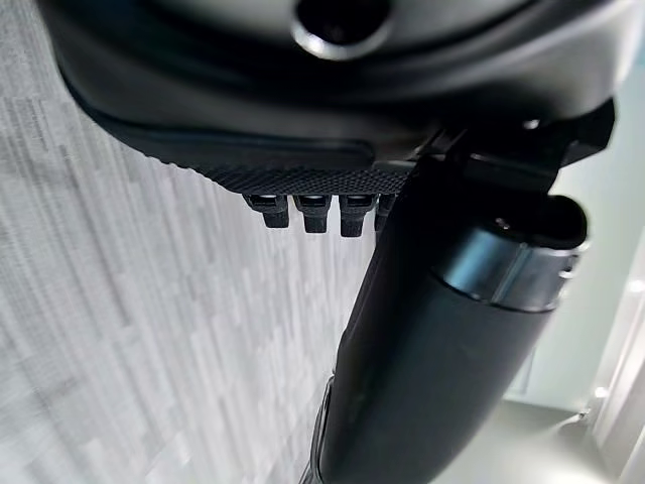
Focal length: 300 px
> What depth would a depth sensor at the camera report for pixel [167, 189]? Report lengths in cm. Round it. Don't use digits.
Eighty-two centimetres.
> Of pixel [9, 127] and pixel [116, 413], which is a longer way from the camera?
Pixel [116, 413].
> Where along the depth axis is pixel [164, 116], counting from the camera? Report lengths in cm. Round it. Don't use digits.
Five centimetres.
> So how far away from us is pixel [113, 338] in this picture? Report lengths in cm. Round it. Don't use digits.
Seventy-one centimetres.
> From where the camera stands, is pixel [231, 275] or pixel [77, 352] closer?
Pixel [77, 352].
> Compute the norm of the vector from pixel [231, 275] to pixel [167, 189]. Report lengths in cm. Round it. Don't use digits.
Thirty-seven centimetres.
